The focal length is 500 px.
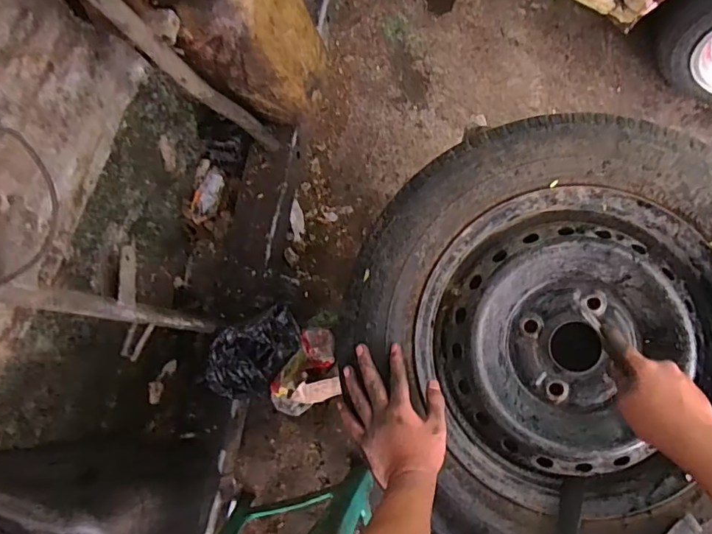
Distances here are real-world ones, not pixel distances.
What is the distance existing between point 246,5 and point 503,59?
0.723m

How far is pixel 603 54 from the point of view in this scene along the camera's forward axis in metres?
1.249

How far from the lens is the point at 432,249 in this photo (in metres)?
0.609

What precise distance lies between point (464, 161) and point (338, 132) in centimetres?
75.1

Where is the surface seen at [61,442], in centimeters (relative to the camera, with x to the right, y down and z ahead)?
(-56.7, 34.6, 104.5)

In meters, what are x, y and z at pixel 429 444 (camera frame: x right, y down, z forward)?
(0.083, 0.195, 0.536)

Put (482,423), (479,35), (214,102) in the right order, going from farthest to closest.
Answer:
(479,35) > (214,102) > (482,423)

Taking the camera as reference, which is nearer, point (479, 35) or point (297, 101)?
point (297, 101)

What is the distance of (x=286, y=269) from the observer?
4.145ft

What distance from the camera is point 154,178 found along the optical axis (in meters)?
1.181

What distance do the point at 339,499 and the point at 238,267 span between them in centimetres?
55.4

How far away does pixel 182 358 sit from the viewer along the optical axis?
50.57 inches

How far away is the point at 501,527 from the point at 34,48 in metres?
0.950

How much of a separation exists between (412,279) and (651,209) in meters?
0.297

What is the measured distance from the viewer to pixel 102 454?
3.758 feet

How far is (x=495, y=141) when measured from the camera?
60.5 centimetres

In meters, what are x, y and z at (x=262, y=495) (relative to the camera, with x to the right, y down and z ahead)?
(-0.217, 0.551, 1.218)

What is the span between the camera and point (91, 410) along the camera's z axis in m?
1.110

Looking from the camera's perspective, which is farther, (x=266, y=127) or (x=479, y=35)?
(x=479, y=35)

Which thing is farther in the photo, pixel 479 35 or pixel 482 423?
pixel 479 35

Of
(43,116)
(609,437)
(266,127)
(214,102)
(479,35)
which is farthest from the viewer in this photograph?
(479,35)

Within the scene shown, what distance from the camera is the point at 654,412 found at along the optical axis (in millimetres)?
435

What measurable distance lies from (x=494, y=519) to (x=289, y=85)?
853mm
